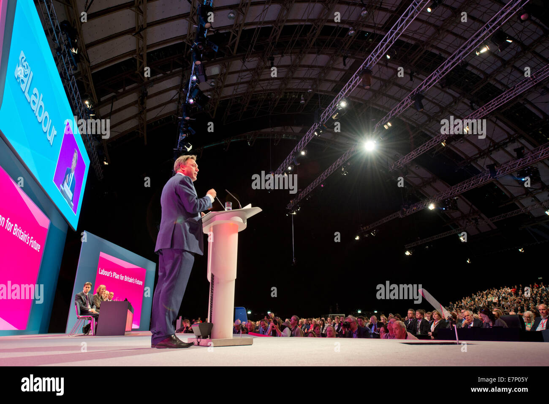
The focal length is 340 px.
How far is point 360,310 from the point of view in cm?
1534

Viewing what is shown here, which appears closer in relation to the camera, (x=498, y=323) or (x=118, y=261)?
(x=498, y=323)

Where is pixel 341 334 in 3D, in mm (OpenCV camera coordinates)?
(1343, 2635, 6738)

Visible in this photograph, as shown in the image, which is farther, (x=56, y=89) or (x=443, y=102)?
(x=443, y=102)

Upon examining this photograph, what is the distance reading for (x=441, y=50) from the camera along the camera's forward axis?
9688mm

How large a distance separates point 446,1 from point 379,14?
1.60 m

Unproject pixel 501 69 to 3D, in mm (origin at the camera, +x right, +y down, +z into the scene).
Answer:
(6474, -3770, 9641)

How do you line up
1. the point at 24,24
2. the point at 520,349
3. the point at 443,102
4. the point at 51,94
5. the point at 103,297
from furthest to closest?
the point at 443,102
the point at 103,297
the point at 51,94
the point at 24,24
the point at 520,349

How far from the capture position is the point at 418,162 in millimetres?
13383

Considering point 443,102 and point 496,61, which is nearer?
point 496,61

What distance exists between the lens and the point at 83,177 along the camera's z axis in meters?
6.70

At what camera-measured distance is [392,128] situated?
12781mm

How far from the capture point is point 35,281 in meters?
5.89

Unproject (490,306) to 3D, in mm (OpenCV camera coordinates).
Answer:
(7414, 3559, 11578)

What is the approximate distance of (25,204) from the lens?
16.5 feet

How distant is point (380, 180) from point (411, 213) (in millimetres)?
2156

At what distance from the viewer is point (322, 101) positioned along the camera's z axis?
12.4 meters

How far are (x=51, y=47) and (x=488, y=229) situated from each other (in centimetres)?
1714

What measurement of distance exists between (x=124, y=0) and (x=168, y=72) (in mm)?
2089

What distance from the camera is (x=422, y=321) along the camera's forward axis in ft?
19.1

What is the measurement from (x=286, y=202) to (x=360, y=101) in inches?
211

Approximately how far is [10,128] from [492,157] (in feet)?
47.0

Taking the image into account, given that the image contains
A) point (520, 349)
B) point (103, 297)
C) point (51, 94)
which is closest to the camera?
point (520, 349)
